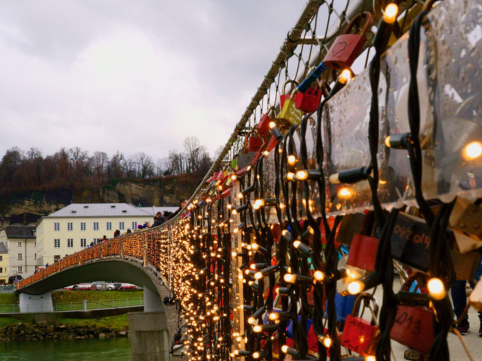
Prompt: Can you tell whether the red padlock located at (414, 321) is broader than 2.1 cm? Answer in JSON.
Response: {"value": true}

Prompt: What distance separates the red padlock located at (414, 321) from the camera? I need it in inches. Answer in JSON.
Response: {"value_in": 18.2}

